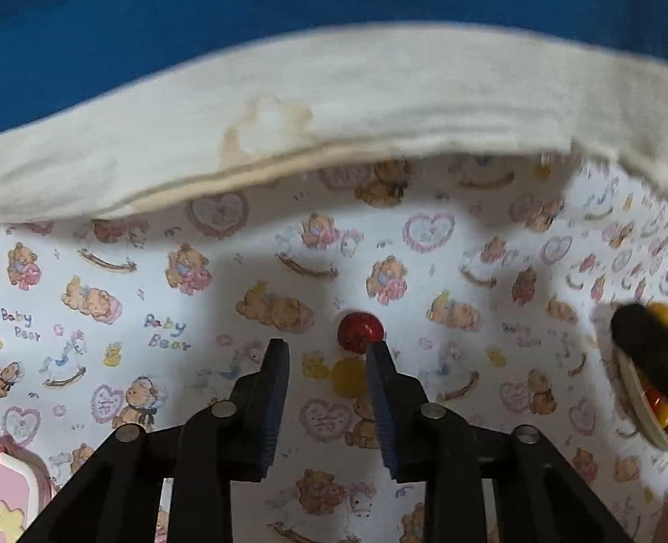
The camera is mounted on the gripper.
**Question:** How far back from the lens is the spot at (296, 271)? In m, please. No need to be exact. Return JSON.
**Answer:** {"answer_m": 0.20}

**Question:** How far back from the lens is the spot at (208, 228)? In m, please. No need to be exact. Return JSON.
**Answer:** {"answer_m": 0.18}

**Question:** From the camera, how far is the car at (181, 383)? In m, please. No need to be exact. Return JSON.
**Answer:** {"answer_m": null}

